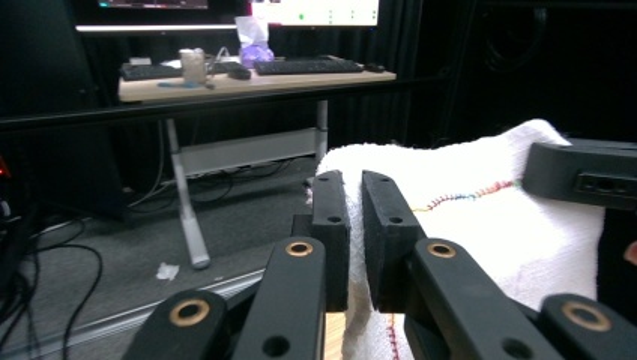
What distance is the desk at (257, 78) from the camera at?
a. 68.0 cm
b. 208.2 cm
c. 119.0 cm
c
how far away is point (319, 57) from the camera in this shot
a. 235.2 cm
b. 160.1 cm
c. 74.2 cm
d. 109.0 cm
b
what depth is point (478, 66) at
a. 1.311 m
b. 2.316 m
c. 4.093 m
a
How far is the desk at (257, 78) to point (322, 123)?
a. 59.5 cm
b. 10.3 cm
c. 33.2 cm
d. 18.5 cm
a
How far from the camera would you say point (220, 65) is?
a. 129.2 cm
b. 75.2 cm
a
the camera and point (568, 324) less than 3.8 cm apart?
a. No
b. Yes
a
